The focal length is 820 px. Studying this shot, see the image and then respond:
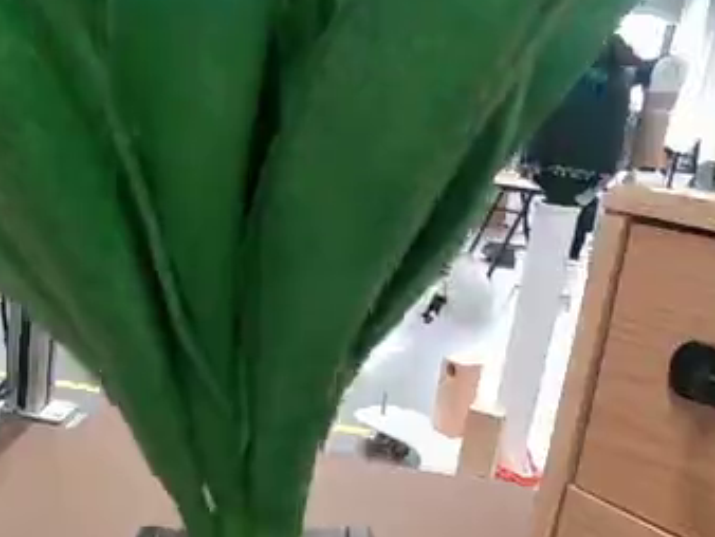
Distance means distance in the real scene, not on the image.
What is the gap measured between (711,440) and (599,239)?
11.5cm

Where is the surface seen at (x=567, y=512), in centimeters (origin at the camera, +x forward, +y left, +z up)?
(45.5, -11.7, -13.6)

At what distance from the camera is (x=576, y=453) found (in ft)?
1.488

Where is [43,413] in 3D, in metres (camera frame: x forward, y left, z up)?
(0.823, 0.326, -0.150)

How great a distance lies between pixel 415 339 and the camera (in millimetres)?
4346

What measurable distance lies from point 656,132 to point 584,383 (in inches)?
81.96

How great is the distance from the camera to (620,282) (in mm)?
431

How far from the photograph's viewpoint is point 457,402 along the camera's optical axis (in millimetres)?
2709

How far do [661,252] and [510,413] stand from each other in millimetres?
2210

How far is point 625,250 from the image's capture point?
433 mm

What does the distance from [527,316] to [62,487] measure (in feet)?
6.591

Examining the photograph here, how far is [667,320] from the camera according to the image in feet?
1.356

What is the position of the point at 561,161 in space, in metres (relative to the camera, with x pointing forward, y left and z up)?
(2.280, -0.551, 0.288)

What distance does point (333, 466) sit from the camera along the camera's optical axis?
31.85 inches

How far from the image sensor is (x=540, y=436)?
2.800 metres

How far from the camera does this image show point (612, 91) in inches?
88.11
